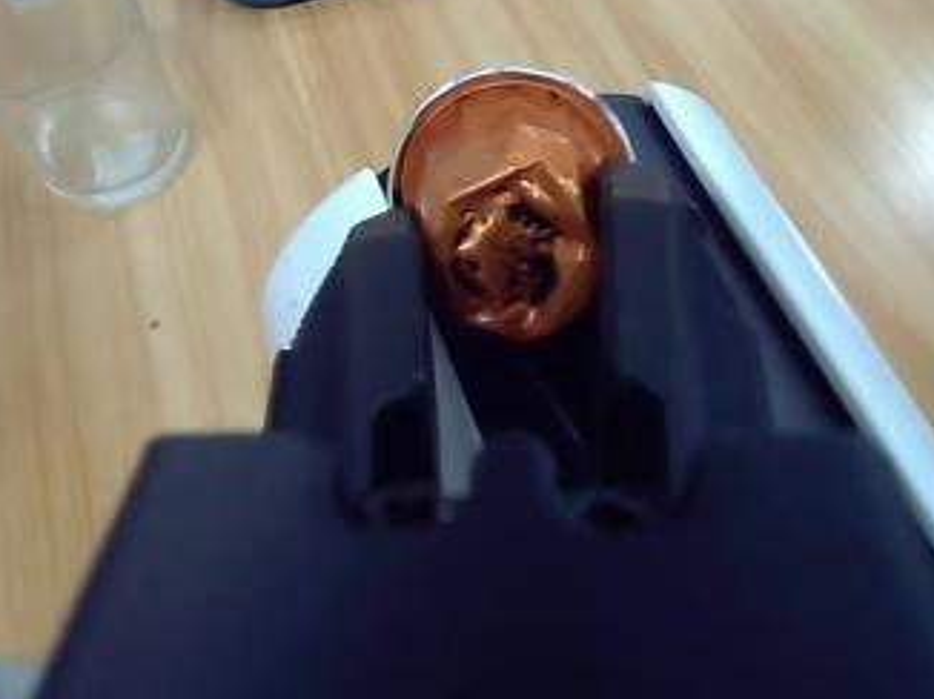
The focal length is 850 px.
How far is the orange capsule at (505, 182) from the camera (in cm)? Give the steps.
Real size ≈ 3.7 cm
Edges: (474, 327), (530, 72)
Apparent size = √((530 − 474)² + (327 − 72)²) = 261 px
Distance = focal length × real size / apparent size = 850 × 3.7 / 261 = 12.0 cm
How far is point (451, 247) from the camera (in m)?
0.113
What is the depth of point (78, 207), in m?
0.381
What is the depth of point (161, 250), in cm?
37.1
